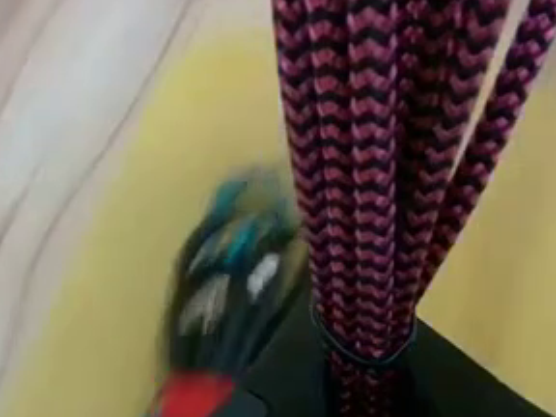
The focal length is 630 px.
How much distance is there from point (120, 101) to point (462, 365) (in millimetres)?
222

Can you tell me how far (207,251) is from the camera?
0.679 ft

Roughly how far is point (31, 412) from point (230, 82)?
151 millimetres

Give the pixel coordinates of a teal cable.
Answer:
(238, 267)

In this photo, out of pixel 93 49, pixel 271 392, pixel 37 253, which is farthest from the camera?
pixel 93 49

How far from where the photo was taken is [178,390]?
0.18 metres

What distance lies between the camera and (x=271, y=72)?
0.883 ft

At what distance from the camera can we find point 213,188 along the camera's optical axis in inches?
9.69

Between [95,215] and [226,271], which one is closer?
[226,271]

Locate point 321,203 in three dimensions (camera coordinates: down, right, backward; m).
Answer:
(-0.001, 0.005, -0.073)

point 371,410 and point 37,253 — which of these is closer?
point 371,410

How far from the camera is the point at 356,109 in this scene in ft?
0.21

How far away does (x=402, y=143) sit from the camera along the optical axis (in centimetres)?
7.2

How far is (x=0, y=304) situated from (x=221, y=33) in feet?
0.48

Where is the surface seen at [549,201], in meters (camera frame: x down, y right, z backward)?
(-0.002, 0.100, -0.229)

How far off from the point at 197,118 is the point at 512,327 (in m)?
0.15

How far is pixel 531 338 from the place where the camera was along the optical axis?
207 millimetres

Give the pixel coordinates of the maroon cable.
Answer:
(385, 103)

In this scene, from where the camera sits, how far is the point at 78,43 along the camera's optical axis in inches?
11.36
